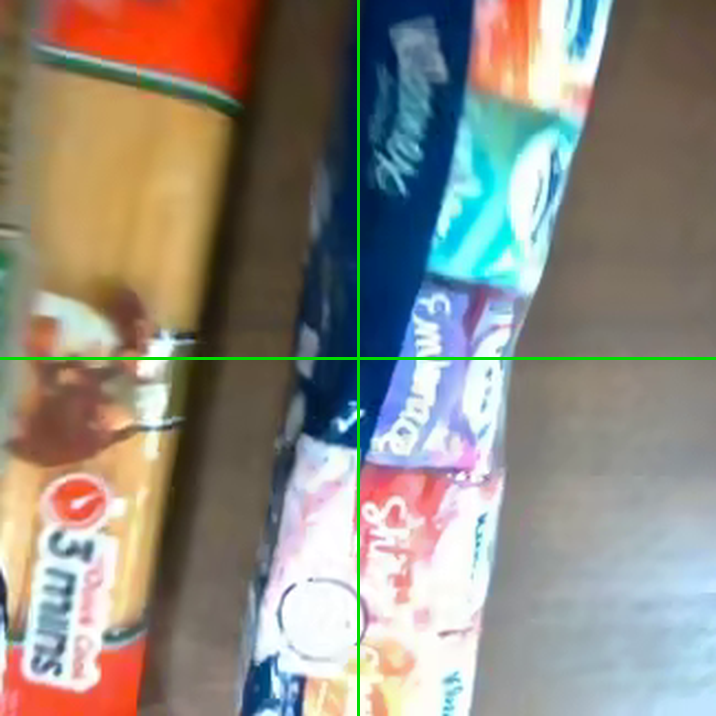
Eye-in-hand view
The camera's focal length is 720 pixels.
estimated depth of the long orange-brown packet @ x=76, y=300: 215 mm
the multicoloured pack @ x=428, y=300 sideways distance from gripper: right: 13 mm
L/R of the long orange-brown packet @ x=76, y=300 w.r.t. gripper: left
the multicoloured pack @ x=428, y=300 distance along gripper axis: 109 mm
